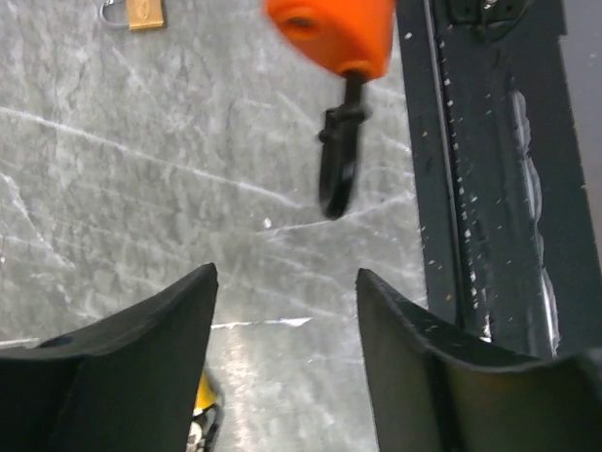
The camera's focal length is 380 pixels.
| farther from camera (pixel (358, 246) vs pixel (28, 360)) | Pixel (358, 246). |
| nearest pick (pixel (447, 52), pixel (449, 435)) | Pixel (449, 435). |
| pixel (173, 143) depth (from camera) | 339 mm. |
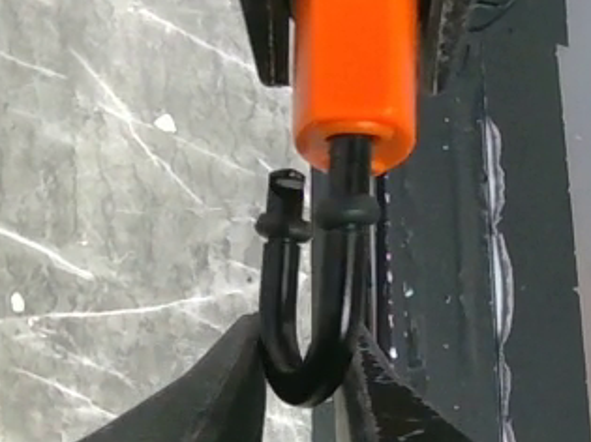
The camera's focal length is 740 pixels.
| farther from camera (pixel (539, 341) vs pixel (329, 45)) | Pixel (539, 341). |
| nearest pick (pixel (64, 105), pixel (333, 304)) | Pixel (333, 304). |
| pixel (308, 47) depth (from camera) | 108 mm. |
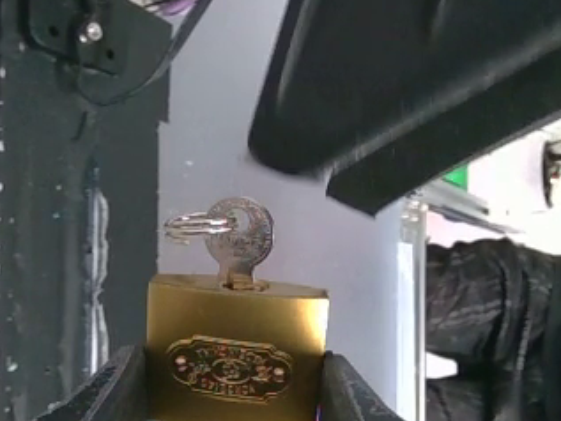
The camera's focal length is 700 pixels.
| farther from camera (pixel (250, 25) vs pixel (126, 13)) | Pixel (250, 25). |
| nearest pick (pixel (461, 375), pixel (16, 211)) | Pixel (16, 211). |
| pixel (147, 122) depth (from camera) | 439 mm. |
